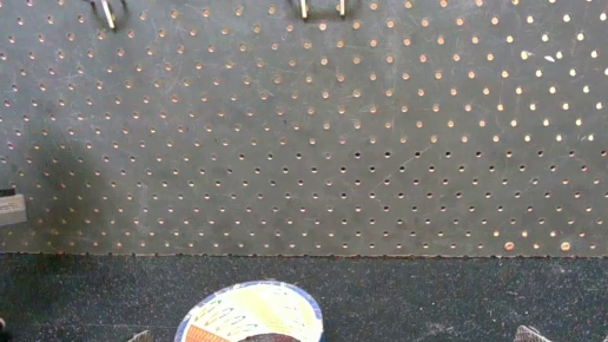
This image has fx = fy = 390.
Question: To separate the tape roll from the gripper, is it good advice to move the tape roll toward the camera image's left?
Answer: Yes

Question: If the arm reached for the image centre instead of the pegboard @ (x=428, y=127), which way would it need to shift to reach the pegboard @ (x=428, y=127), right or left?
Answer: Right

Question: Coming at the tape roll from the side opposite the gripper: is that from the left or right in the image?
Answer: Left

